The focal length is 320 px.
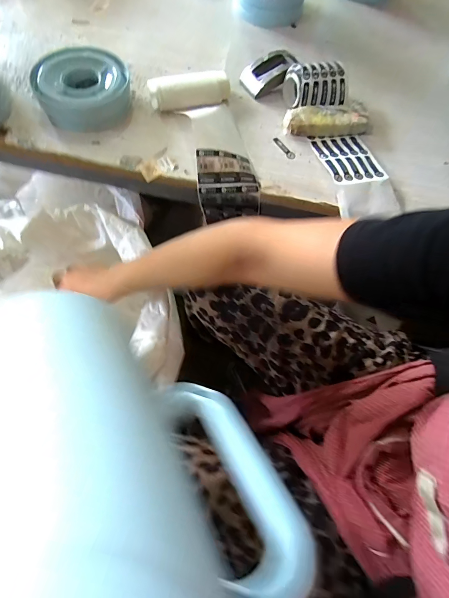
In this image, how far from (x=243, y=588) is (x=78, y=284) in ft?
1.481

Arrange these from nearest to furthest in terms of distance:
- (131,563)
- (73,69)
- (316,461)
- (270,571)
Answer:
1. (131,563)
2. (270,571)
3. (316,461)
4. (73,69)

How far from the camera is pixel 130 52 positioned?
0.632 m

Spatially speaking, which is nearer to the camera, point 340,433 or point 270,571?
point 270,571

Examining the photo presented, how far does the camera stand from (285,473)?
454 mm

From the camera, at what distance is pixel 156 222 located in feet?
3.387

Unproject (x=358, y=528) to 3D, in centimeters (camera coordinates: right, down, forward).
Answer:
(16.1, 27.7, 39.6)

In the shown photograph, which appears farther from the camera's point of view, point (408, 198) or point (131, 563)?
point (408, 198)

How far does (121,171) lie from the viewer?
510 mm

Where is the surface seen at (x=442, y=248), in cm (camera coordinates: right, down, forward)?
(15.3, -3.6, 22.8)

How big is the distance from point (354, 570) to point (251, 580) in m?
0.338

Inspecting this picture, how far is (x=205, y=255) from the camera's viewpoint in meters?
0.373

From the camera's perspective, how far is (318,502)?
1.408 ft

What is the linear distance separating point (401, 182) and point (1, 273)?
682 mm

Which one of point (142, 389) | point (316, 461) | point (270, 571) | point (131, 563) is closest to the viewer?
point (131, 563)

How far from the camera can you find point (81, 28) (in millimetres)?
619

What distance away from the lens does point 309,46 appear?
27.35 inches

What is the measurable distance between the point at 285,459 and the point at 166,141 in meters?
0.546

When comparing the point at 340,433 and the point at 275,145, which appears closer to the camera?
the point at 340,433

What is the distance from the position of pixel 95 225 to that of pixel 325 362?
0.450 meters

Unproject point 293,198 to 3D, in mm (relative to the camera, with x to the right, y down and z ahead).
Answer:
(110, -163, 515)

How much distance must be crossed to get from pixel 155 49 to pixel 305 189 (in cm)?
44.3

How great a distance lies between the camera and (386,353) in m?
0.502
